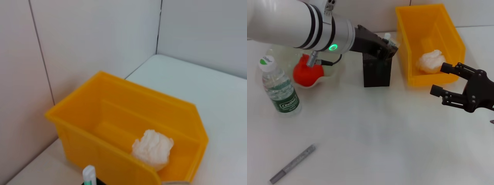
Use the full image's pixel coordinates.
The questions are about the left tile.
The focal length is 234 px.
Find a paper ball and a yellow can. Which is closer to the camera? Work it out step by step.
Paper ball: pixel (153, 149), depth ≈ 36.9 cm
Yellow can: pixel (115, 115), depth ≈ 45.5 cm
Depths: 36.9 < 45.5
Closer: paper ball
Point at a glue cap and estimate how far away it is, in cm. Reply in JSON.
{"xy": [89, 173], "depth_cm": 26.3}
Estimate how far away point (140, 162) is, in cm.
28.1
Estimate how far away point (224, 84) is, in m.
0.586
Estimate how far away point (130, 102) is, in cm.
41.6
